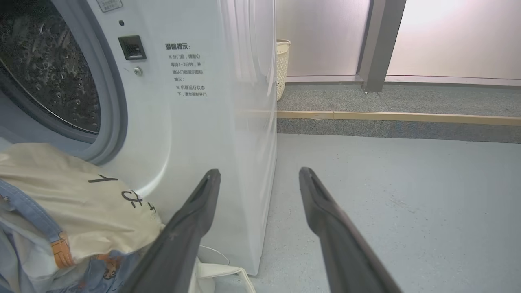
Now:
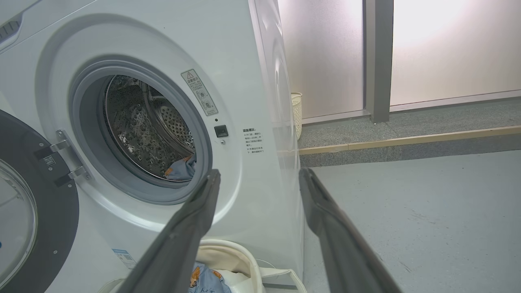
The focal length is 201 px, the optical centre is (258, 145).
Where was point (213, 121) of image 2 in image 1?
[116, 26]
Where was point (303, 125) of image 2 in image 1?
[286, 83]
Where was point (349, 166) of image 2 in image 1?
[329, 137]
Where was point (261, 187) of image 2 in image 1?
[204, 157]
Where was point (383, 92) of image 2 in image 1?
[383, 57]
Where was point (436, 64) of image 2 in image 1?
[446, 34]
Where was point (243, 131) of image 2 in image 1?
[167, 48]
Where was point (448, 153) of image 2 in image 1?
[436, 136]
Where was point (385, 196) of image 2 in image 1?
[364, 175]
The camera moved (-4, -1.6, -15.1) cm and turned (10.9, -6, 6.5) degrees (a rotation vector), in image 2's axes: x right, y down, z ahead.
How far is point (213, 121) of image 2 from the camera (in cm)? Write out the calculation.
Same point in image 1: (116, 26)
Lens distortion: small
Without the rotation = (116, 26) rotated by (-10.9, 6, -6.5) degrees = (146, 91)
Shift in x = 146 - 213 = -67 px
Pixels from centre = 146 - 258 = -112 px
Depth = (focal length × move right - pixels from centre × move ahead) / shift = (201 × (-4) - (-112) × (-15.1)) / (-67) = (-804 - 1691.2) / (-67) = -2495.2 / (-67) = 37.2 cm
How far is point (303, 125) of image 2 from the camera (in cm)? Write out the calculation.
Same point in image 1: (286, 83)
Lens distortion: small
Without the rotation = (286, 83) rotated by (-10.9, 6, -6.5) degrees = (301, 118)
Shift in y = 118 - 125 = -7 px, too small to triangulate
Depth ≈ 124.6 cm
